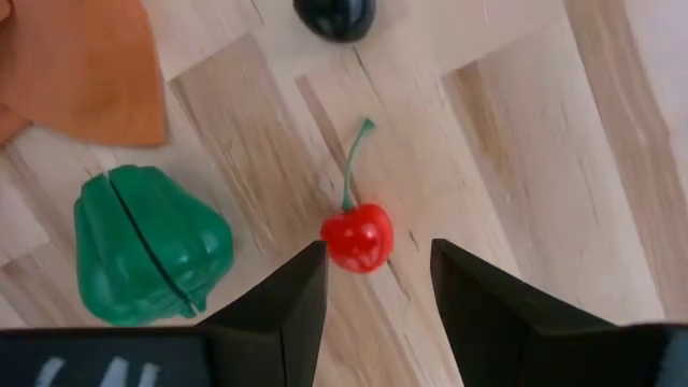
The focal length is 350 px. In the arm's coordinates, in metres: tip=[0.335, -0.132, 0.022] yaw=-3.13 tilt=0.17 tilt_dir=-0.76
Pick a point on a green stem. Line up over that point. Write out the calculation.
Green stem: at (369, 125)
Spot straight below the gripper: (386, 234)
Gap right in the picture ~ -0.008 m
Gap up in the picture ~ 0.038 m
Picture right, in the arm's axes = (cos(yaw), sin(yaw)) = (cos(-3.13), sin(-3.13)) = (-1.000, -0.012)
Picture up, in the arm's axes = (-sin(yaw), cos(yaw)) = (0.012, -1.000)
Move = gap right * picture right + gap up * picture up = -0.008 * (-1.000, -0.012) + 0.038 * (0.012, -1.000) = (0.008, -0.038) m
Goal = tip + move = (0.335, -0.132) + (0.008, -0.038) = (0.343, -0.170) m
Length of the move = sqrt(0.008**2 + (-0.038)**2) = 0.039 m
Lined up already (within 0.02 m)? 0.039 >= 0.02, so no
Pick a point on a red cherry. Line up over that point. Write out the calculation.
Red cherry: at (357, 232)
Spot straight below the gripper: (386, 234)
Gap right in the picture ~ -0.010 m
Gap up in the picture ~ 0.002 m
Picture right, in the arm's axes = (cos(yaw), sin(yaw)) = (cos(-3.13), sin(-3.13)) = (-1.000, -0.012)
Picture up, in the arm's axes = (-sin(yaw), cos(yaw)) = (0.012, -1.000)
Move = gap right * picture right + gap up * picture up = -0.010 * (-1.000, -0.012) + 0.002 * (0.012, -1.000) = (0.010, -0.002) m
Goal = tip + move = (0.335, -0.132) + (0.010, -0.002) = (0.345, -0.134) m
Length of the move = sqrt(0.010**2 + (-0.002)**2) = 0.010 m
Lined up already (within 0.02 m)? 0.010 < 0.02, so yes
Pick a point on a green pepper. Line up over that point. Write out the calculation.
Green pepper: at (154, 238)
Spot straight below the gripper: (386, 234)
Gap right in the picture ~ -0.072 m
Gap up in the picture ~ 0.005 m
Picture right, in the arm's axes = (cos(yaw), sin(yaw)) = (cos(-3.13), sin(-3.13)) = (-1.000, -0.012)
Picture up, in the arm's axes = (-sin(yaw), cos(yaw)) = (0.012, -1.000)
Move = gap right * picture right + gap up * picture up = -0.072 * (-1.000, -0.012) + 0.005 * (0.012, -1.000) = (0.072, -0.004) m
Goal = tip + move = (0.335, -0.132) + (0.072, -0.004) = (0.407, -0.136) m
Length of the move = sqrt(0.072**2 + (-0.004)**2) = 0.072 m
Lined up already (within 0.02 m)? 0.072 >= 0.02, so no
